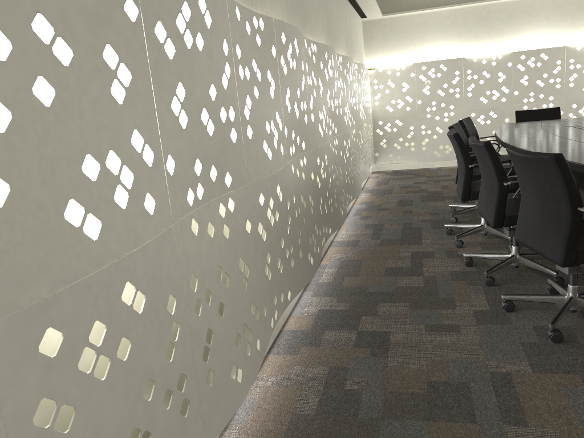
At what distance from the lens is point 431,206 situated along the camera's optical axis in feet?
15.3

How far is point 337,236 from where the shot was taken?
392 centimetres

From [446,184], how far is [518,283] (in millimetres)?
3140

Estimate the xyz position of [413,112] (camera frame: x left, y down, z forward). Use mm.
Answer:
(-1616, -1426, 6746)

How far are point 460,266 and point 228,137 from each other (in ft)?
6.14

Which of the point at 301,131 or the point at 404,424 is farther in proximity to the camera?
the point at 301,131

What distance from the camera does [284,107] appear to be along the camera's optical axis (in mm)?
2395

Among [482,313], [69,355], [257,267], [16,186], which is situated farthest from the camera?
[482,313]

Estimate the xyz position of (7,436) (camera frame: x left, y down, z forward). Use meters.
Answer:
(0.42, 0.32, 0.75)

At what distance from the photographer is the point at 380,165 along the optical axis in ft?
23.5

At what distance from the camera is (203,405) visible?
1402 millimetres

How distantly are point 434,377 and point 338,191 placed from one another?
2118 millimetres

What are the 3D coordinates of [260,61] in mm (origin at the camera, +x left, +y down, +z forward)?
(128, -645, 2076)

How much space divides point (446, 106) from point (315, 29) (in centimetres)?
365

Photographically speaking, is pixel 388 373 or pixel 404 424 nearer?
pixel 404 424

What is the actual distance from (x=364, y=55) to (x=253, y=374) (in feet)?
19.1

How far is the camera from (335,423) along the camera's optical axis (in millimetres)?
1649

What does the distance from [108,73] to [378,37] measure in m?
6.30

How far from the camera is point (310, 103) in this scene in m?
3.26

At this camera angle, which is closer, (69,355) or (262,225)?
(69,355)

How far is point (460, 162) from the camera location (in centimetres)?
331

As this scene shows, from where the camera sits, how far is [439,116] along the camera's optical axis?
22.0 feet

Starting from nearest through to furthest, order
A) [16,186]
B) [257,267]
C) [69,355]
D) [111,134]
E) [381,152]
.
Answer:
1. [16,186]
2. [69,355]
3. [111,134]
4. [257,267]
5. [381,152]
